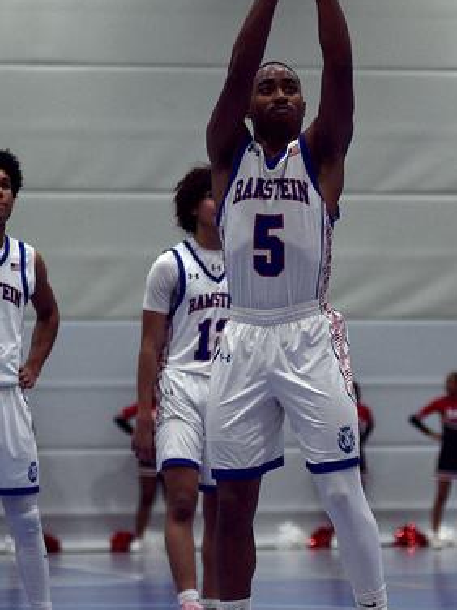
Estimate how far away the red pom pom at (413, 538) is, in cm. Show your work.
Edge pixels: (393, 539), (428, 539)
Real span ~ 33.5 cm
Span in the image = 428 - 393 = 35 px
Focal length ~ 1780 px
Distance from the camera = focal length * real span / span in the image = 1780 * 33.5 / 35 = 1703.7 cm
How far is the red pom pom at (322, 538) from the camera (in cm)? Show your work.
Edge pixels: (324, 524), (324, 550)
Real span ~ 24.8 cm
Span in the image = 550 - 524 = 26 px
Distance from the camera = focal length * real span / span in the image = 1780 * 24.8 / 26 = 1697.8 cm
